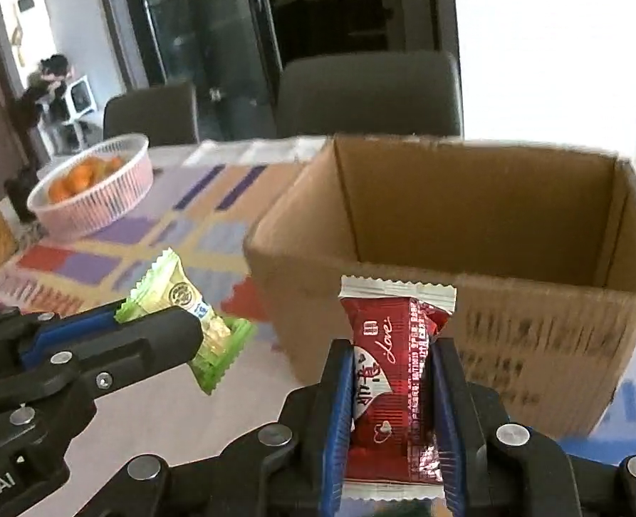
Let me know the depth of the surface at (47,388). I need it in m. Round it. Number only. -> 0.08
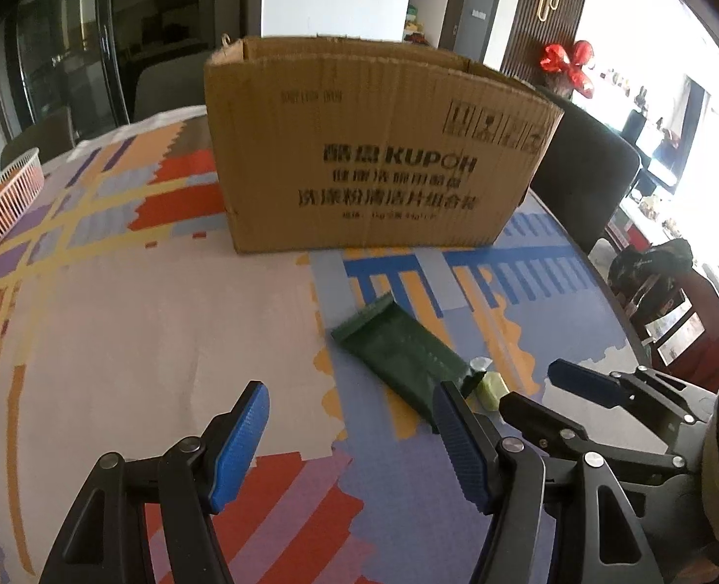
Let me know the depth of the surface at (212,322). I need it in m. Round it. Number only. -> 0.19
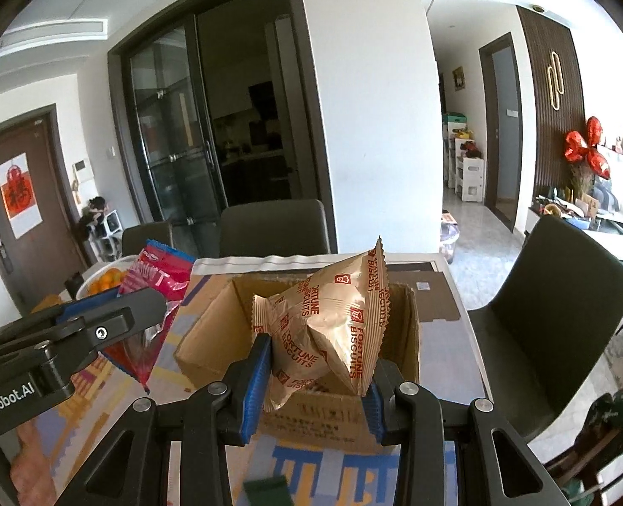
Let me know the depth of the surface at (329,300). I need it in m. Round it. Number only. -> 0.10
